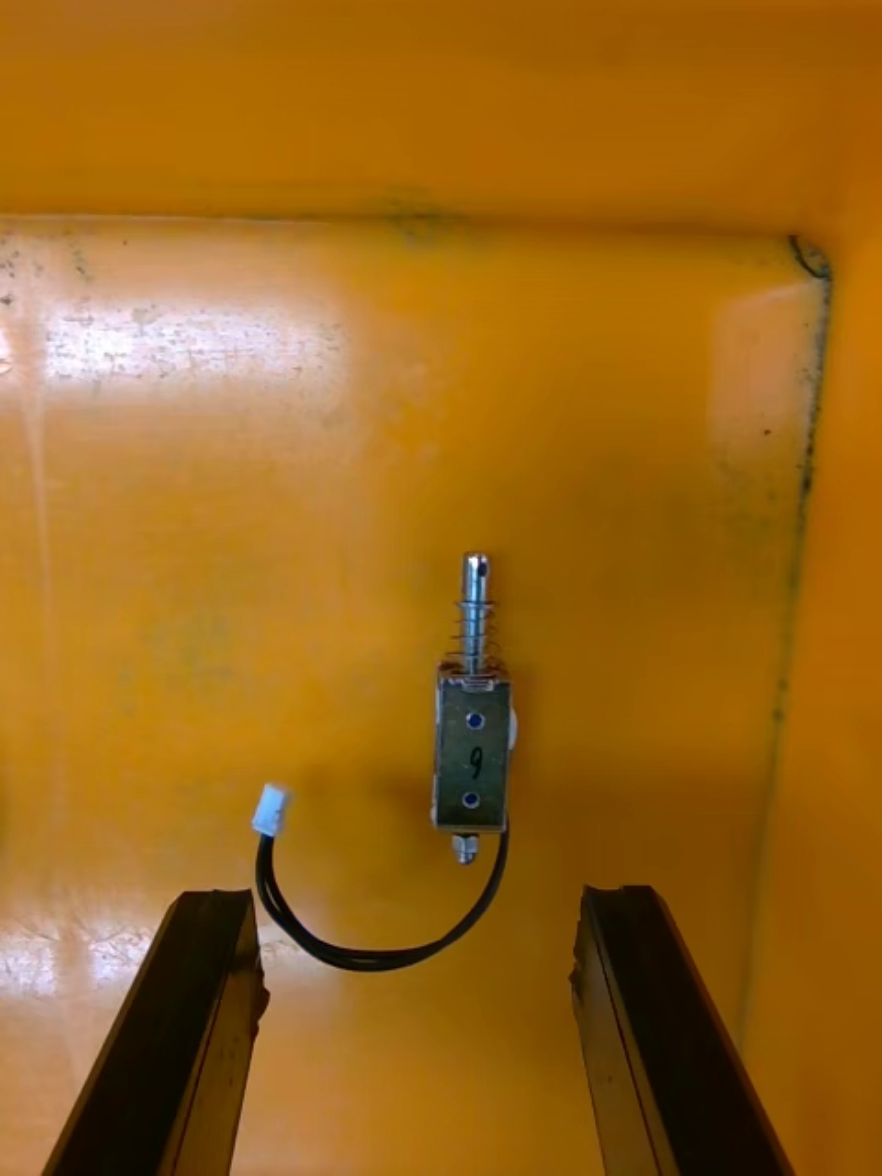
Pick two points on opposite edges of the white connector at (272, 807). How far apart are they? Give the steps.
True size ≈ 1.0 cm
Edge pixels: (264, 832), (279, 787)
Size in the image = √((279 - 264)² + (832 - 787)²) = 47 px
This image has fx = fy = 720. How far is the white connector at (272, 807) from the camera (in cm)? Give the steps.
Depth = focal length · true size / size in the image = 720 · 1.0 / 47 = 15.3 cm
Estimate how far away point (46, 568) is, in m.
0.14
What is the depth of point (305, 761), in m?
0.15
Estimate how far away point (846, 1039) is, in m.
0.13
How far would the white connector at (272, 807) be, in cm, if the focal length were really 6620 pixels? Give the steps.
Depth = focal length · true size / size in the image = 6620 · 1.0 / 47 = 140.9 cm
